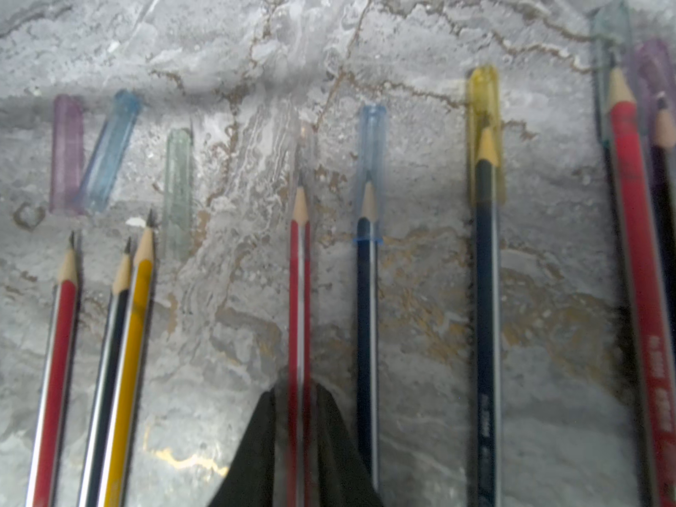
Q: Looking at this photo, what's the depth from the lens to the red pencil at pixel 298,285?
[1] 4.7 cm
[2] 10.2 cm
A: 2
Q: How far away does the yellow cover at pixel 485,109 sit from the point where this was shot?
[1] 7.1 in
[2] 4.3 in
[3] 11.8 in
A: 2
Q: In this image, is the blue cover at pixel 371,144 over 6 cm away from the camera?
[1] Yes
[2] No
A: 1
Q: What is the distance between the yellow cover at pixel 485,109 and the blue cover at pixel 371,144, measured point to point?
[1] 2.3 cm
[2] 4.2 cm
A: 2
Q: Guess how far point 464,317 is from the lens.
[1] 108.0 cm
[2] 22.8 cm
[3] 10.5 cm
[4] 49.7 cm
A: 3
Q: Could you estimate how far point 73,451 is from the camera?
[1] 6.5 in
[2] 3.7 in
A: 2
